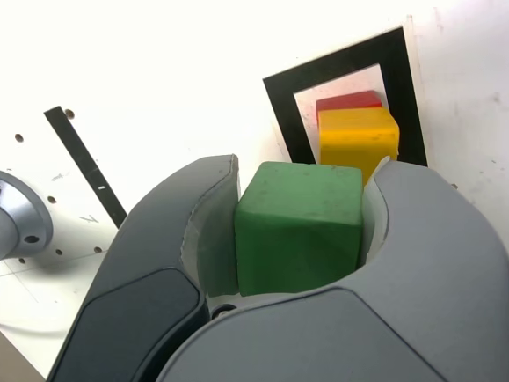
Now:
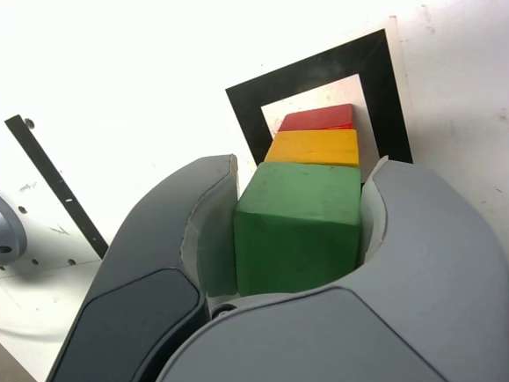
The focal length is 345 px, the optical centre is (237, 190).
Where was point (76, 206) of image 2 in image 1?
[108, 193]
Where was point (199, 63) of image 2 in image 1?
[240, 56]
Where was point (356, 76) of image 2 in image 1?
[377, 66]
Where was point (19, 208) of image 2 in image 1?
[49, 198]
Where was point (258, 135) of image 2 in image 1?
[290, 119]
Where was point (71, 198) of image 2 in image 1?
[104, 185]
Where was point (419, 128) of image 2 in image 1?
[429, 110]
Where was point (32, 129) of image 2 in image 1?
[71, 120]
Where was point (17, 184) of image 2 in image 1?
[49, 174]
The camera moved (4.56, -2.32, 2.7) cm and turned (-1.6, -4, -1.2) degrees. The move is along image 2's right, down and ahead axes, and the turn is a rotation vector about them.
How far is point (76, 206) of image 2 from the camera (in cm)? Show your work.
In image 1: (108, 193)
Lens distortion: small
Without the rotation = (108, 193) rotated by (1.6, 4, 1.2) degrees = (135, 181)
Parallax in x = 135 − 76 = 59 px
Pixels from centre = 135 − 237 = -102 px
Depth = (focal length × move right − pixels from centre × move ahead) / parallax = (345 × 4.56 − (-102) × 2.7) / 59 = (1573.2 − (-275.4)) / 59 = 1848.6 / 59 = 31.3 cm
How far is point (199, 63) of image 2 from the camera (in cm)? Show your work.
In image 1: (240, 56)
Lens distortion: small
Without the rotation = (240, 56) rotated by (1.6, 4, 1.2) degrees = (267, 45)
Parallax in x = 267 − 199 = 68 px
Pixels from centre = 267 − 237 = 30 px
Depth = (focal length × move right − pixels from centre × move ahead) / parallax = (345 × 4.56 − 30 × 2.7) / 68 = (1573.2 − 81) / 68 = 1492.2 / 68 = 21.9 cm
